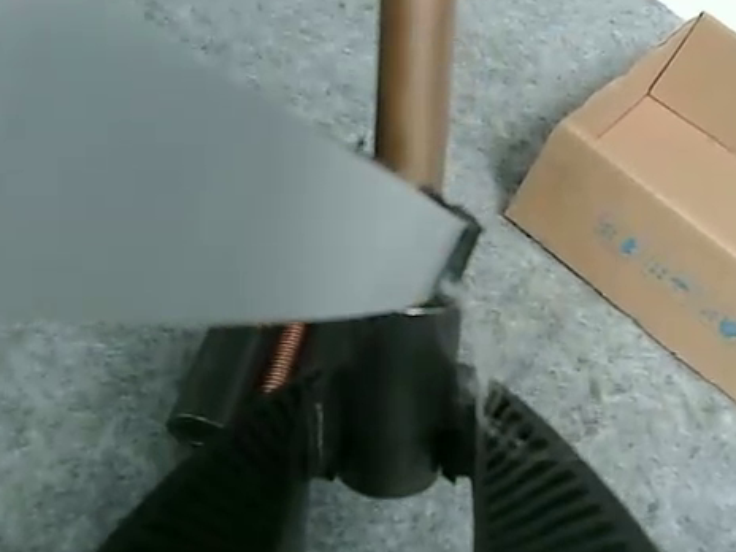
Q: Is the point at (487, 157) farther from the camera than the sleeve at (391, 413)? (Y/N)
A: Y.
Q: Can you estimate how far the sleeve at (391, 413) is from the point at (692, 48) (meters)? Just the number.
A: 0.303
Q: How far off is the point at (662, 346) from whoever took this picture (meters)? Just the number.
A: 0.259
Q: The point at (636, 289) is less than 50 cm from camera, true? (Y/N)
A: Y.
